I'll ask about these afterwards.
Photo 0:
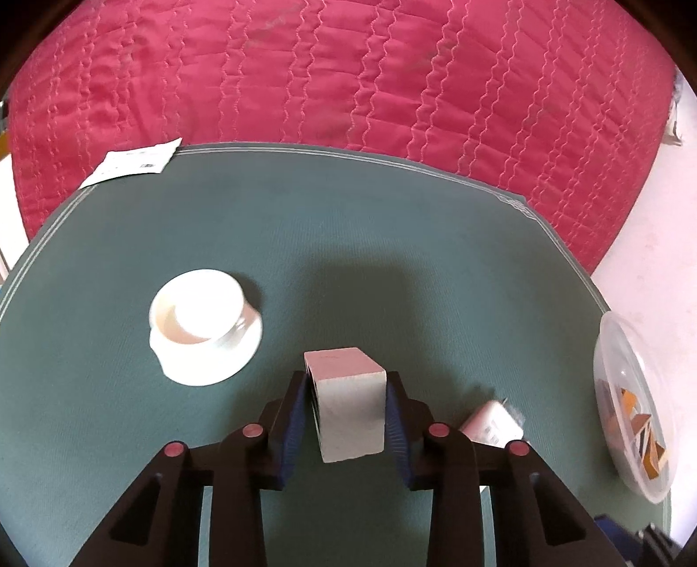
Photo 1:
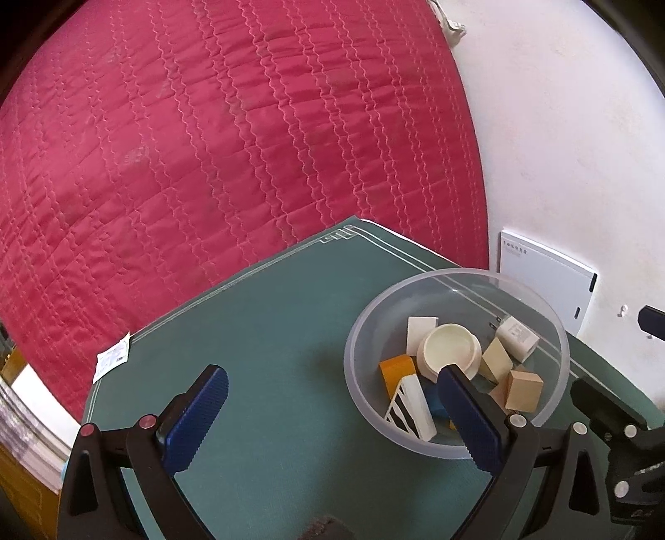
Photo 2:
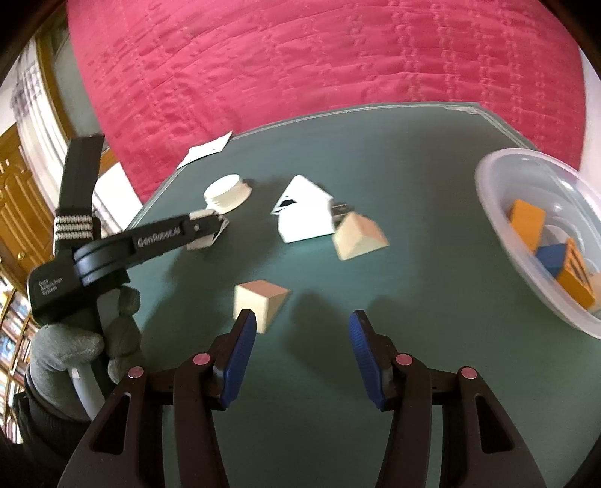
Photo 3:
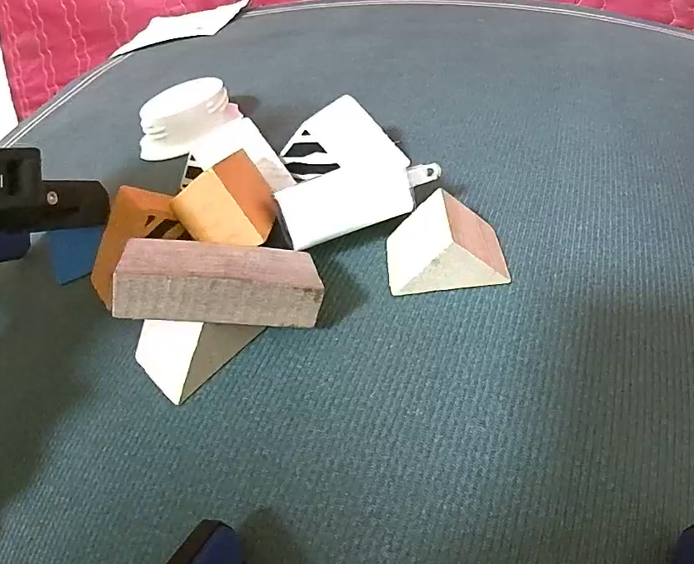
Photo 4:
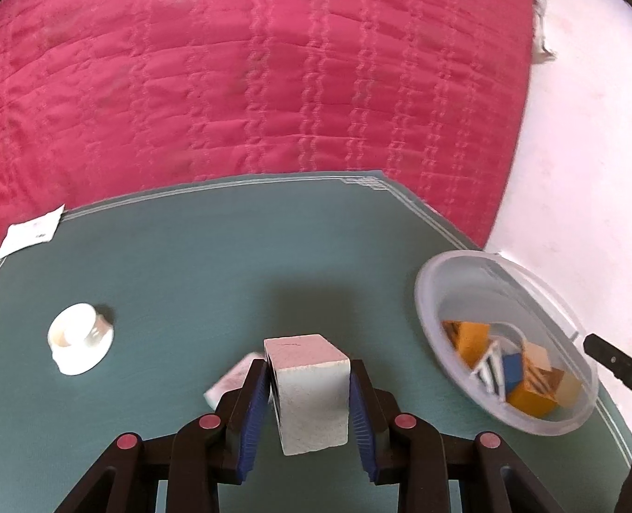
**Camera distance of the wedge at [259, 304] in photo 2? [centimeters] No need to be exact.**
16 centimetres.

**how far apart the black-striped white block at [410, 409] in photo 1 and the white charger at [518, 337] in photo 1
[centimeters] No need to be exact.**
13 centimetres.

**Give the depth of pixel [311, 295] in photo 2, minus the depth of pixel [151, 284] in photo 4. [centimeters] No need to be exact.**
-8 centimetres.

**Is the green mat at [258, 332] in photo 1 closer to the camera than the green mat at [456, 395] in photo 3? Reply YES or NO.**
NO.

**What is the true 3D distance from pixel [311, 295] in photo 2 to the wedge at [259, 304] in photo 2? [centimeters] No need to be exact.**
4 centimetres.

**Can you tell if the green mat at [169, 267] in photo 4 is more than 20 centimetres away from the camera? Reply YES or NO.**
YES.

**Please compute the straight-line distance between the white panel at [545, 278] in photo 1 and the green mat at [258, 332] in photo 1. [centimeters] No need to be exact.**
88 centimetres.

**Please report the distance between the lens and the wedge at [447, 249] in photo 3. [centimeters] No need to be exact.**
15 centimetres.

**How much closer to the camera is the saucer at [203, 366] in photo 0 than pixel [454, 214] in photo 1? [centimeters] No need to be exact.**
59 centimetres.

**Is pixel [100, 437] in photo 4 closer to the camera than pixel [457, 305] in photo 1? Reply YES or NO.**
YES.

